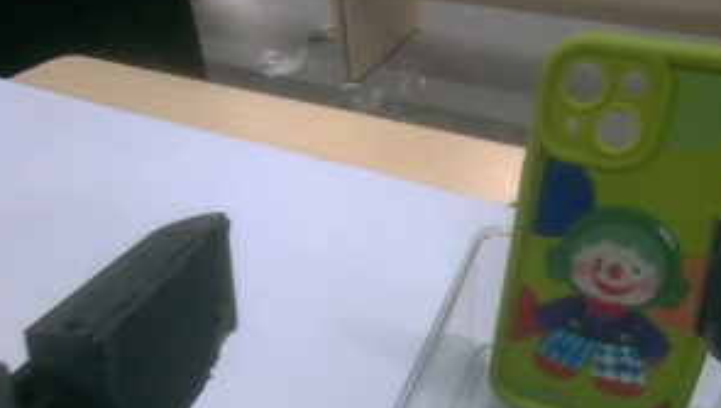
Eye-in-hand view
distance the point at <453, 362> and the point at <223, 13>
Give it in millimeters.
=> Roughly 2484 millimetres in a straight line.
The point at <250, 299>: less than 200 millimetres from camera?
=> no
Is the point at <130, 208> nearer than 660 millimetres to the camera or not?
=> yes
